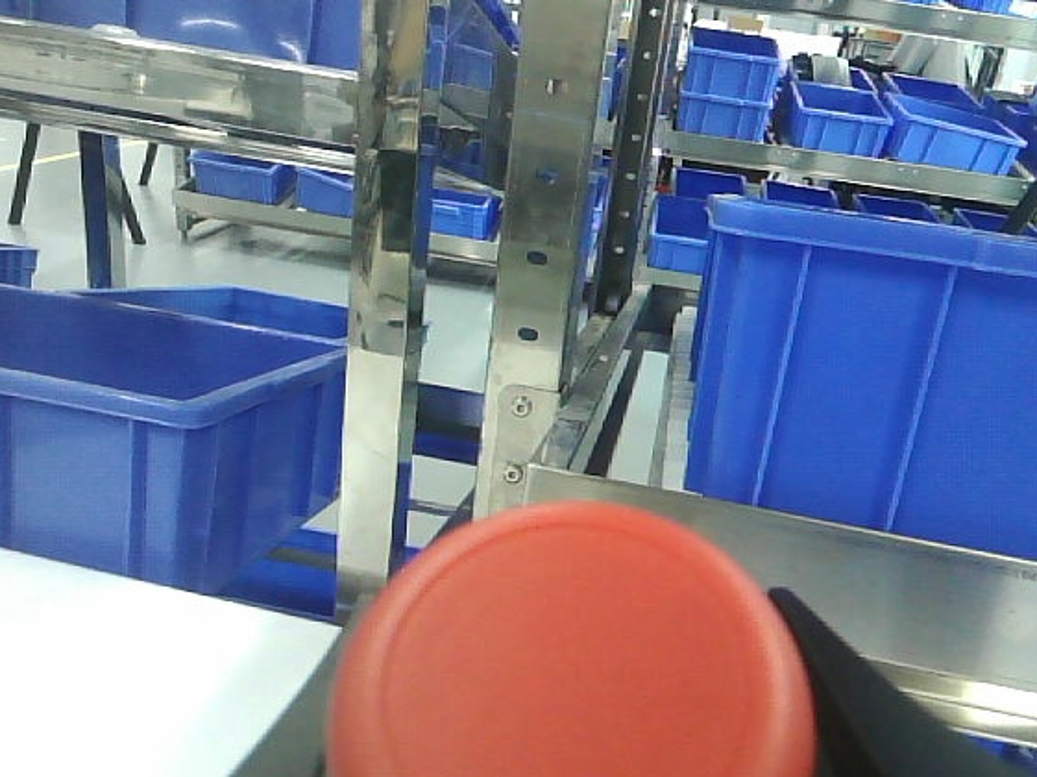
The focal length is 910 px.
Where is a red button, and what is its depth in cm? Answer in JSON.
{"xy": [575, 698], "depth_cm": 7.5}
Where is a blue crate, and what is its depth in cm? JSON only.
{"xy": [159, 457], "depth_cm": 63.8}
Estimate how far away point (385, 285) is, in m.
0.557
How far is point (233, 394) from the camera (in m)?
0.675
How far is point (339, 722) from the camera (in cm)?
7.5
